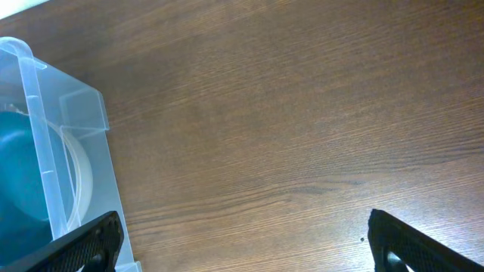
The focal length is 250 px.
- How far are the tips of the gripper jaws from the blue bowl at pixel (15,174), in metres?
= 0.442
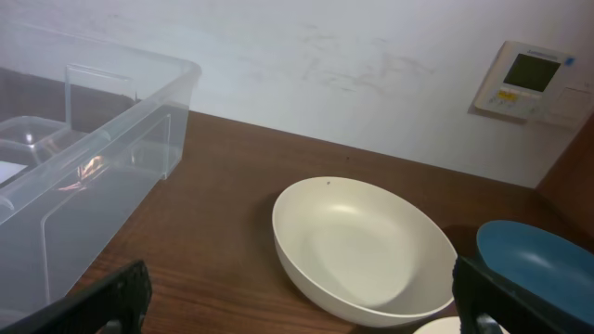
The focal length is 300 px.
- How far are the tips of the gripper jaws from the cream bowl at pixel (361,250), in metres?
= 0.289
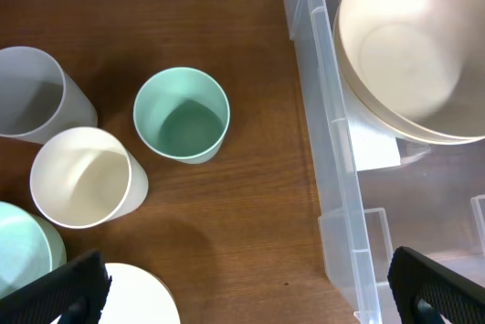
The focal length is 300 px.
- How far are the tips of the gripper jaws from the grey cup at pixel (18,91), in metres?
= 0.297
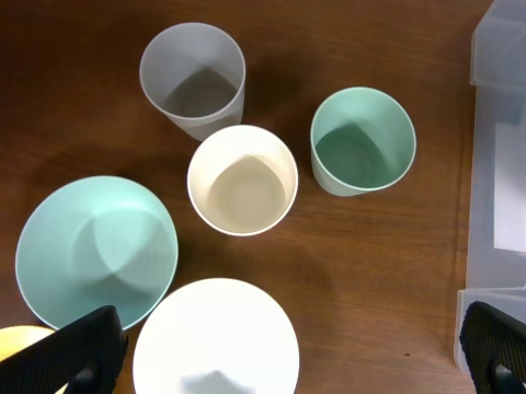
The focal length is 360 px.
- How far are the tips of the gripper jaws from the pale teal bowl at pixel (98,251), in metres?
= 0.277
